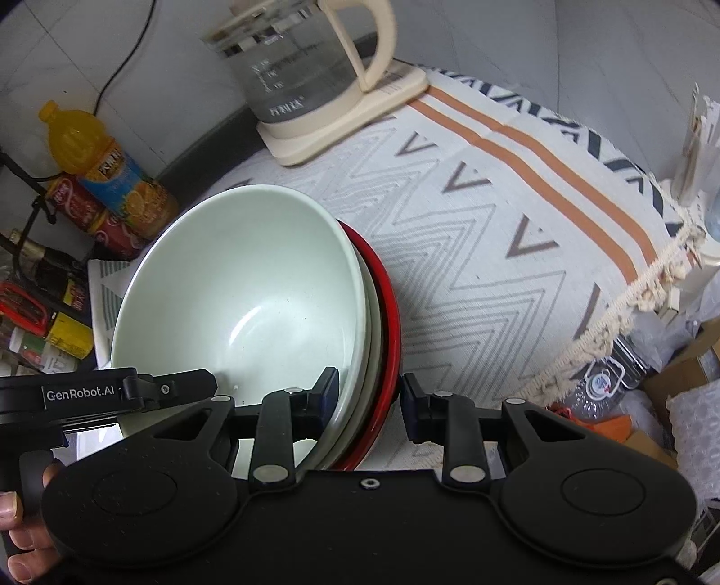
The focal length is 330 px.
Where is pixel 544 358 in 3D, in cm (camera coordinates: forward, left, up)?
(20.6, -11.9, -4.2)

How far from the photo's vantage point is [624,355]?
0.592 m

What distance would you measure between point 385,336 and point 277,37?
1.061 feet

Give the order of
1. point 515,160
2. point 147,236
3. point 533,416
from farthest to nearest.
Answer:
point 147,236
point 515,160
point 533,416

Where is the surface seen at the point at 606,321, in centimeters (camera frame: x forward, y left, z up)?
(20.5, -17.5, -1.8)

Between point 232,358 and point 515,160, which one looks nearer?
point 232,358

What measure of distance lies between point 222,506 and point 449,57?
29.71 inches

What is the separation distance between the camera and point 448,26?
1.602 ft

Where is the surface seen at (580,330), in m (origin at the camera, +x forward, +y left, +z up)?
(0.206, -0.150, -0.023)

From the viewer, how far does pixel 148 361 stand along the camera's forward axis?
0.152m

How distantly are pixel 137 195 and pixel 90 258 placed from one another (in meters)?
0.153

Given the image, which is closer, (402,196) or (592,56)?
(402,196)

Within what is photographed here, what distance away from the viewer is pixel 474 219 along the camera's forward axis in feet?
0.868

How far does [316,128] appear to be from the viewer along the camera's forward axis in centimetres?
35.5

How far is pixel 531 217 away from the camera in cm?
24.8

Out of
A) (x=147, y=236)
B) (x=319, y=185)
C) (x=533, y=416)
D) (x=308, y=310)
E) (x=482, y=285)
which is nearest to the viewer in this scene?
(x=533, y=416)

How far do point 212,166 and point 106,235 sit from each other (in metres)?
0.200

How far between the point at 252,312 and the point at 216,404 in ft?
0.345

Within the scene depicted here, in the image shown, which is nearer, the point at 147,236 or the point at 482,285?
the point at 482,285

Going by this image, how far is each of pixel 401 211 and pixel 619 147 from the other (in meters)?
0.866

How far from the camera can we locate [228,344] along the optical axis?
182 mm

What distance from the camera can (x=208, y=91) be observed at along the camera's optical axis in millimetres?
398

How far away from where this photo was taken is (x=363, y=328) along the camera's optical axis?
10.8 cm
